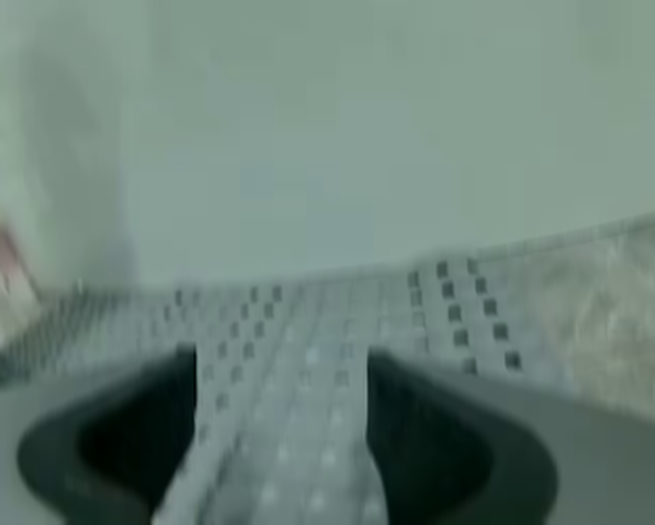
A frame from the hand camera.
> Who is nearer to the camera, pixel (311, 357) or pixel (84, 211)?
pixel (311, 357)
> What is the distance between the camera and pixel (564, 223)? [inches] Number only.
10.7
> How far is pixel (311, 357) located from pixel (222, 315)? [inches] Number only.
5.0
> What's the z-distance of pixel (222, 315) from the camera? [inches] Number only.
13.1
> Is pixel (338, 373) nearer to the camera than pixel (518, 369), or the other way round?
pixel (518, 369)
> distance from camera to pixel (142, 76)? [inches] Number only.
10.0
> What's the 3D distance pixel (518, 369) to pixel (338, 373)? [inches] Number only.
4.8
